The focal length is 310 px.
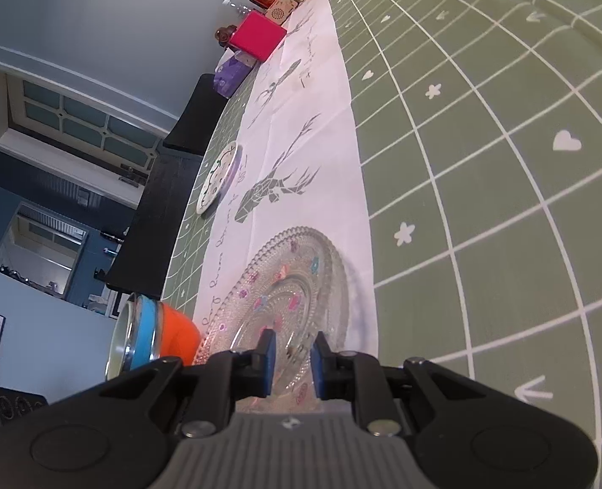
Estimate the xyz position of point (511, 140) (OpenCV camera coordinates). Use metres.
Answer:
(0.103, -0.053, 0.124)

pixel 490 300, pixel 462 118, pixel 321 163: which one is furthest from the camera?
pixel 321 163

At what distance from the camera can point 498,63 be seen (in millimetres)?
141

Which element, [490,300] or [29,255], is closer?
[490,300]

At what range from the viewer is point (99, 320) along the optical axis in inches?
60.63

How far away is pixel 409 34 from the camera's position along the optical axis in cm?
23.5

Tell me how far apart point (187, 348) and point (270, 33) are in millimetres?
803

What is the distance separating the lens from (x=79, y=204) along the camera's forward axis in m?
1.95

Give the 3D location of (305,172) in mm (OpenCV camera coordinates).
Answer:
(5, -66, 284)

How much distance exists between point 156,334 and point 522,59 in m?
0.34

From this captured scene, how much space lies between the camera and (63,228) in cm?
218.1

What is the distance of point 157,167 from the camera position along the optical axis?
78.9cm

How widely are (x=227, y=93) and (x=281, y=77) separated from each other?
1.647 feet

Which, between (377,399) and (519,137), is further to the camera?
(519,137)

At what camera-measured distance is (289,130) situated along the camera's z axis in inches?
14.51

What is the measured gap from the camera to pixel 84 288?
77.89 inches

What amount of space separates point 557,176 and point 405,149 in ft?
0.34

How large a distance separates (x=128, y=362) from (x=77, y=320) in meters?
1.70

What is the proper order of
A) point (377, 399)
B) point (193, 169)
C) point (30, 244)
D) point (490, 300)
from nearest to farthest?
1. point (377, 399)
2. point (490, 300)
3. point (193, 169)
4. point (30, 244)

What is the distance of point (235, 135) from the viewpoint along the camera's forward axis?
61.8cm

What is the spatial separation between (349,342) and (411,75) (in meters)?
0.20

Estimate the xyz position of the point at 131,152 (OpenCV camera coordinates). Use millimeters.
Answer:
(-1092, -614, 1784)

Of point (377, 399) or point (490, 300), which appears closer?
point (377, 399)
